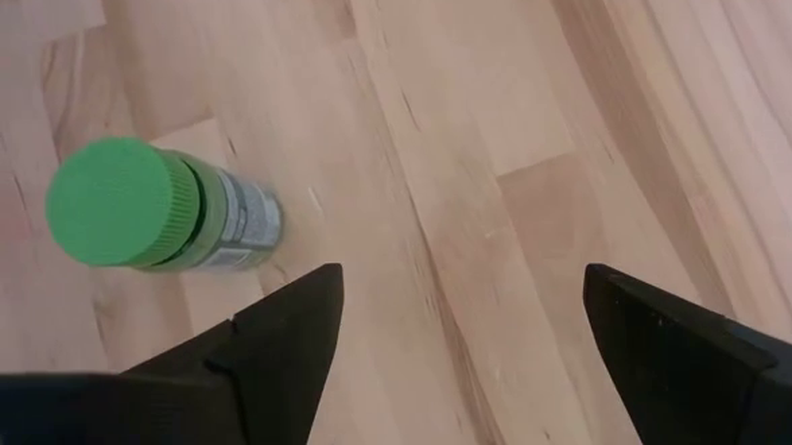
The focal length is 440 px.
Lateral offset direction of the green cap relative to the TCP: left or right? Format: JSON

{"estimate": "left"}

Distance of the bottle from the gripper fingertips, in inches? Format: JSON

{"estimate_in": 4.2}

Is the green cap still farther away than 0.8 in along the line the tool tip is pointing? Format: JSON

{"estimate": true}

